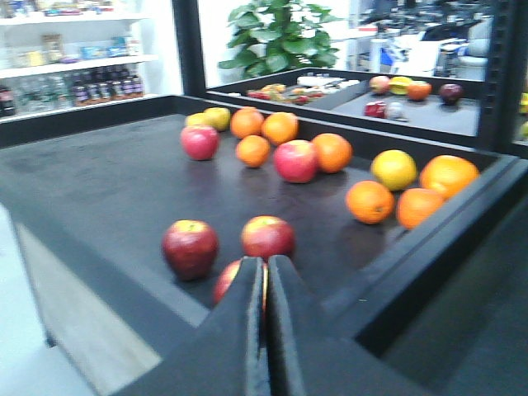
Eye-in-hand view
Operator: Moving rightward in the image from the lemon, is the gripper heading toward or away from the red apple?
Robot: away from
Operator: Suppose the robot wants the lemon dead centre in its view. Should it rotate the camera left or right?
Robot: right
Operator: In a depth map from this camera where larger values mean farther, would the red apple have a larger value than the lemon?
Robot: no
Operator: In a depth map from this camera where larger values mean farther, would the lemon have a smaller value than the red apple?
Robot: no
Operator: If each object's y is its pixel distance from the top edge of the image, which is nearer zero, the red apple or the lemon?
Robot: the lemon
